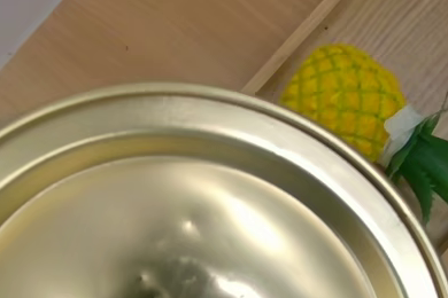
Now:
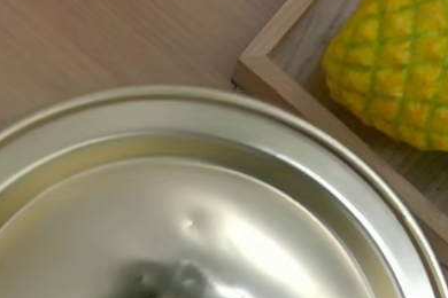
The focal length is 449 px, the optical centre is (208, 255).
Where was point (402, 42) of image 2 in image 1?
[312, 96]
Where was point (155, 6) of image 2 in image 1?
[175, 80]
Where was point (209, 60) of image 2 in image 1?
hidden
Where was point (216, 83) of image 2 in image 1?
hidden
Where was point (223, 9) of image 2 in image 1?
[219, 81]
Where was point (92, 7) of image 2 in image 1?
[135, 81]
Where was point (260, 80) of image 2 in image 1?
hidden
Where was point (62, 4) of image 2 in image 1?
[116, 80]
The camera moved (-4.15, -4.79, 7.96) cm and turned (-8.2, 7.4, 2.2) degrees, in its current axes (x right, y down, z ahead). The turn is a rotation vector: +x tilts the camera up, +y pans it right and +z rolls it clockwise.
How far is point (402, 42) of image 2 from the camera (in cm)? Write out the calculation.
Match in image 1: (312, 96)
Lens distortion: small
Corrected for the turn = (312, 96) rotated by (8.2, -7.4, -2.2) degrees = (249, 21)
Disparity in x = 249 − 402 = -153 px
Pixels from centre = 249 − 208 = 41 px
Depth = (focal length × move right − pixels from centre × move ahead) / disparity = (449 × (-4.15) − 41 × 7.96) / (-153) = (-1863.35 − 326.36) / (-153) = -2189.71 / (-153) = 14.3 cm
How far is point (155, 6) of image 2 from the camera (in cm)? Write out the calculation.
Match in image 1: (175, 80)
Lens distortion: small
Corrected for the turn = (175, 80) rotated by (8.2, -7.4, -2.2) degrees = (103, -1)
Disparity in x = 103 − 155 = -52 px
Pixels from centre = 103 − 208 = -105 px
Depth = (focal length × move right − pixels from centre × move ahead) / disparity = (449 × (-4.15) − (-105) × 7.96) / (-52) = (-1863.35 − (-835.8)) / (-52) = -1027.55 / (-52) = 19.8 cm
